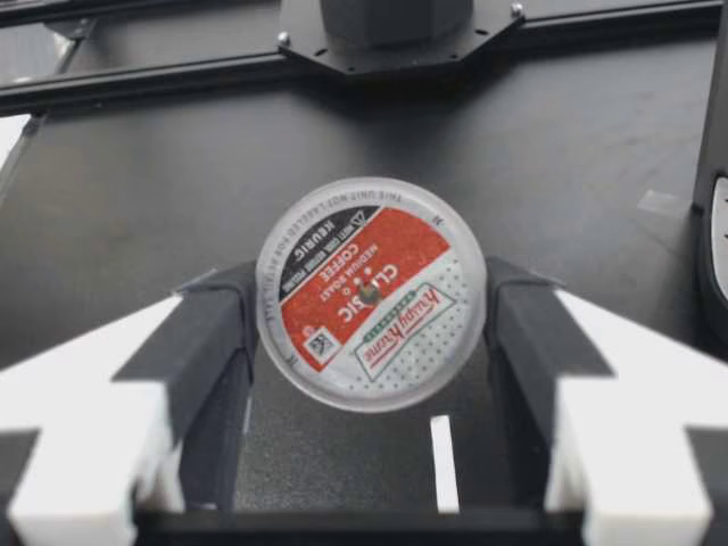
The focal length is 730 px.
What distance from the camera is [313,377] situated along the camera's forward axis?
12.0 cm

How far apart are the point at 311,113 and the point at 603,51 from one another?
230mm

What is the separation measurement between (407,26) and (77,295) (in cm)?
30.1

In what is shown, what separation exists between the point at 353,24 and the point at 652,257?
0.928ft

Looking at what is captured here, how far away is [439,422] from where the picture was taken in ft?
1.158

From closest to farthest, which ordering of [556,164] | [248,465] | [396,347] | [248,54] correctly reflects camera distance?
[396,347], [248,465], [556,164], [248,54]

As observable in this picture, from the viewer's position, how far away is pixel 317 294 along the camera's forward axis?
120mm

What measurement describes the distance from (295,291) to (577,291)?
0.306 metres

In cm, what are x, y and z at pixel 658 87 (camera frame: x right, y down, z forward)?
(21.1, -14.0, 51.4)

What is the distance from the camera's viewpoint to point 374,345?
119 mm

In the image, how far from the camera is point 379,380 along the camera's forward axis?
0.118 m

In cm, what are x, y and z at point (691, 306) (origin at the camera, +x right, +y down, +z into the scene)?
(17.4, 1.2, 38.2)

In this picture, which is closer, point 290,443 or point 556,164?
point 290,443

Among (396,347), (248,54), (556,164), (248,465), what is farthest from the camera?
(248,54)

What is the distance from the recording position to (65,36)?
722 millimetres

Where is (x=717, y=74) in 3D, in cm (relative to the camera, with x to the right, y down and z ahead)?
(17.7, -10.4, 35.9)

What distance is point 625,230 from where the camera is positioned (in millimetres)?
425

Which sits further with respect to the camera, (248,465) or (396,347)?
(248,465)

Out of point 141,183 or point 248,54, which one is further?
point 248,54

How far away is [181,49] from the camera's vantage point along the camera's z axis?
25.90 inches

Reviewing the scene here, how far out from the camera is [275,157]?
51.7 cm

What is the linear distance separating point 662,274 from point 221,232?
10.53 inches

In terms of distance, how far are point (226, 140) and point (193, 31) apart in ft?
0.659
